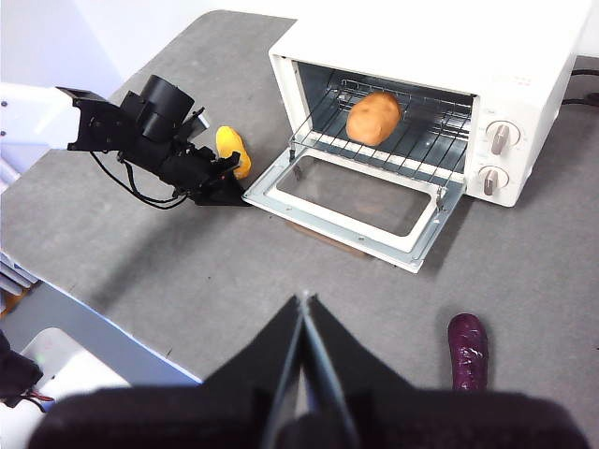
Q: To be placed on the orange-brown potato, does the dark purple vegetable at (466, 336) have to go down or up in the frame?
A: up
Q: Someone wants to drag the dark purple vegetable to the orange-brown potato. Do they drag it right or left in the picture?
A: left
Q: Is the orange-brown potato too wide for fingers limited to a 10 centimetres opening? (yes/no)
A: No.
